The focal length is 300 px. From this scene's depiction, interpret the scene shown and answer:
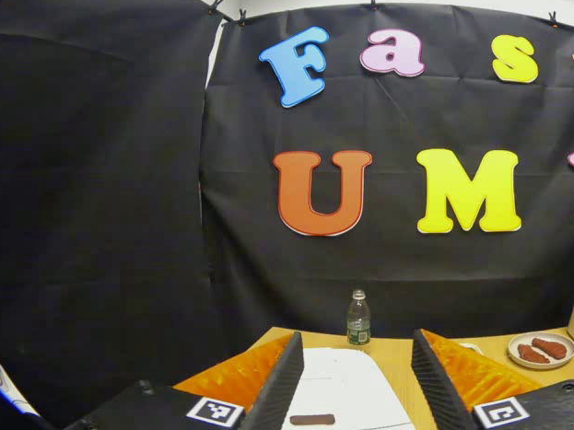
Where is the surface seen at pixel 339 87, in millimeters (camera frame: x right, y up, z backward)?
(158, 498, -919)

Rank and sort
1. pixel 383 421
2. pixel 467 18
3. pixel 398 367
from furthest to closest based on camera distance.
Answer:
pixel 467 18 → pixel 398 367 → pixel 383 421

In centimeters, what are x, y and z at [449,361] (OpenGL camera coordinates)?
(6.1, -7.0, -9.3)

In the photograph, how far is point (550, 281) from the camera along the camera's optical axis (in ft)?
2.163

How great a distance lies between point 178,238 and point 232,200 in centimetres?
24.1

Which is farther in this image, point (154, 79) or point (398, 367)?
point (154, 79)

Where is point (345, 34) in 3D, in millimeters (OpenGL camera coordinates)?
(170, 775, -904)

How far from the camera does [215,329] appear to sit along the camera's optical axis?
104.4 cm

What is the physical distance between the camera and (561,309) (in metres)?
0.640

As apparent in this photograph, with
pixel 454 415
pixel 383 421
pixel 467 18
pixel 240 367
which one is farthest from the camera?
pixel 467 18

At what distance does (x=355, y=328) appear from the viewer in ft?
2.252

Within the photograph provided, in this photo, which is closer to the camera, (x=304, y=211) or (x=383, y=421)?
(x=383, y=421)

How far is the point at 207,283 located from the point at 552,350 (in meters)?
1.135

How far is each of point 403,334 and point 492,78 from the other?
1.053 meters

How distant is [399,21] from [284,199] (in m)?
0.879

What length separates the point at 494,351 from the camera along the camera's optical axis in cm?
57.1

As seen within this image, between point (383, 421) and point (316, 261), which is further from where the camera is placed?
point (316, 261)

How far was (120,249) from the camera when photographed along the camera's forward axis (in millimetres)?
778

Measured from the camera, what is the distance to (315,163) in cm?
94.3

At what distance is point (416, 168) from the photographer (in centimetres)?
82.8

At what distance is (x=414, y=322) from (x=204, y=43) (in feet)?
4.553

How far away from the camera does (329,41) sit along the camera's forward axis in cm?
93.0

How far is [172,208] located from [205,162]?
0.759 ft
